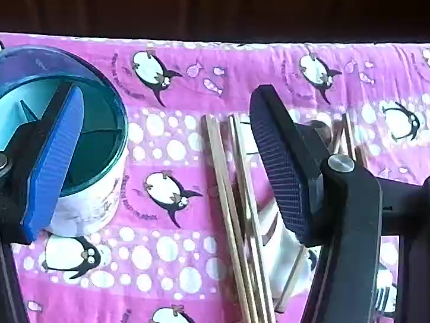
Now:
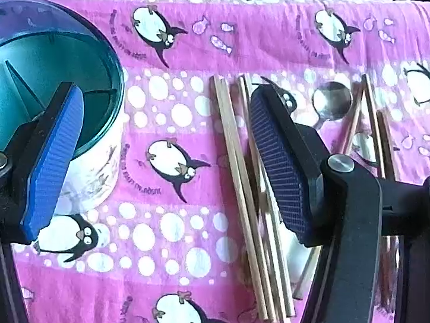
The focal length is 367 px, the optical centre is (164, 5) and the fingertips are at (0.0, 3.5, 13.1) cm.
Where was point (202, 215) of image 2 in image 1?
[194, 238]
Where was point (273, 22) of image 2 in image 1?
[261, 66]
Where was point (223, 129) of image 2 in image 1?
[213, 163]
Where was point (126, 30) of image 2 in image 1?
[126, 72]
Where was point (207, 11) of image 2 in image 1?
[201, 56]
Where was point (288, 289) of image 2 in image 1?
[270, 304]
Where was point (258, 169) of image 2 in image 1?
[245, 198]
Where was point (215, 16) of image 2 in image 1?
[208, 61]
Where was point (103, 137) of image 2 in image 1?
[109, 171]
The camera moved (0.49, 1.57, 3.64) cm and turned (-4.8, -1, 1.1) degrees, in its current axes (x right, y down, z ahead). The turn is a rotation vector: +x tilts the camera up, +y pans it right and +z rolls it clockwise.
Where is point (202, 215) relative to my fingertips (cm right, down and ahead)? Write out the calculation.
In image 1: (194, 238)
Lens distortion: too large to triangulate
Estimated depth ≈ 25.5 cm
Right of the camera ≈ 3.0 cm
Down from the camera ≈ 16.6 cm
Offset = (right, down, depth) - fingertips = (3.0, 16.6, 25.5) - (0.0, 3.5, 13.1) = (3.0, 13.1, 12.4) cm
If I closed now, would that point be between the fingertips? no
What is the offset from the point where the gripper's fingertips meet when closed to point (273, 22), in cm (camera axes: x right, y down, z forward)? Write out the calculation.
In image 1: (261, 66)
Lens distortion: too large to triangulate
Estimated depth ≈ 36.5 cm
Right of the camera ≈ 11.2 cm
Down from the camera ≈ 1.7 cm
Offset = (right, down, depth) - fingertips = (11.2, 1.7, 36.5) - (0.0, 3.5, 13.1) = (11.2, -1.8, 23.4) cm
If I closed now, would that point be between the fingertips? no
